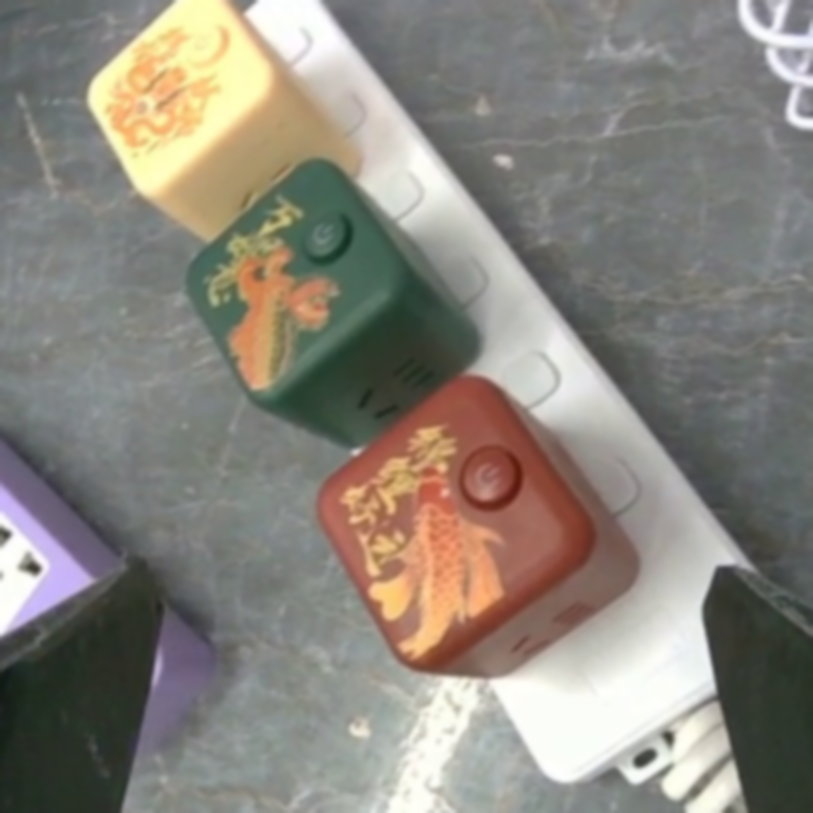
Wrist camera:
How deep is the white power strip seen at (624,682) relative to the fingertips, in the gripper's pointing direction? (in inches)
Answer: roughly 1.7 inches
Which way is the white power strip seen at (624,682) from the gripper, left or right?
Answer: right
